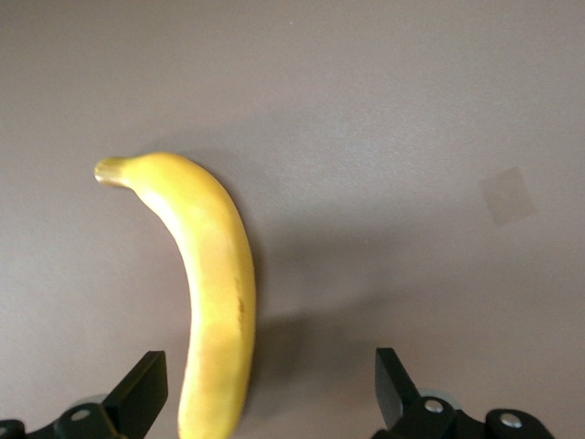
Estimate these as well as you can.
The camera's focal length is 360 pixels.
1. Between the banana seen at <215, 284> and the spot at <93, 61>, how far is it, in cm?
Somewhere around 16.7 cm.
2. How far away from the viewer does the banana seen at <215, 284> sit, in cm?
20.0 cm, roughly.
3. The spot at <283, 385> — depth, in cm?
About 22.7 cm.
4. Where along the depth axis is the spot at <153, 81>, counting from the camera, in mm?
Maybe 225 mm.
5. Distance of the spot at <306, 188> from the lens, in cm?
21.9 cm, roughly.
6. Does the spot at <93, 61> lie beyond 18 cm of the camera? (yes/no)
yes
